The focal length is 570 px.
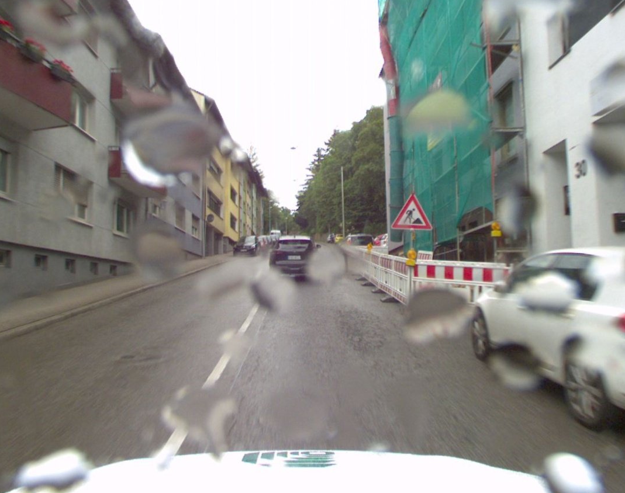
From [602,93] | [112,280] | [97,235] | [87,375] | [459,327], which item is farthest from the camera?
[112,280]

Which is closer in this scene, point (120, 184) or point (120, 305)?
point (120, 305)

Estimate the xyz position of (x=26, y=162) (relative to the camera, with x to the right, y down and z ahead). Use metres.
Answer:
(-7.00, -2.01, 13.28)

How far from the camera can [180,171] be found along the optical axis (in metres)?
33.1

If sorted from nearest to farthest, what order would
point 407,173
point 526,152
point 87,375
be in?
point 87,375 < point 526,152 < point 407,173

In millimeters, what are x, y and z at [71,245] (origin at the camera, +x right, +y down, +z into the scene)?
(-7045, -40, 15958)

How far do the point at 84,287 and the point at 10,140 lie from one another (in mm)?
5612

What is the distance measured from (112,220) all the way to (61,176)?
400cm

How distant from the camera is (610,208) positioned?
34.0 ft

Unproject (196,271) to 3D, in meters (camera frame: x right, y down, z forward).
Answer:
(-5.49, 1.13, 25.89)

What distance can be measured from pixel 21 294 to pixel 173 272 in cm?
1059

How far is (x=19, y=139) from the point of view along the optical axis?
13067 millimetres

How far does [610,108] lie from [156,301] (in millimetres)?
10909

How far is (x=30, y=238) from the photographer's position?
1345 cm

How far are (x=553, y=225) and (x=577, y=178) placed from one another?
161cm

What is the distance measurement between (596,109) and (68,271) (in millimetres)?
13982

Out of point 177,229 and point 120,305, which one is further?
point 177,229

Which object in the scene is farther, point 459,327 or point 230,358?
point 459,327

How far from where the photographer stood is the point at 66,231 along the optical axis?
619 inches

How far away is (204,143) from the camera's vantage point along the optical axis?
39.8m

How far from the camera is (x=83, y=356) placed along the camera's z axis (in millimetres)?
7617

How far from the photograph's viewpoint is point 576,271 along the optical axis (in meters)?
4.99

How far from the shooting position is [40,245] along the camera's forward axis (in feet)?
46.0
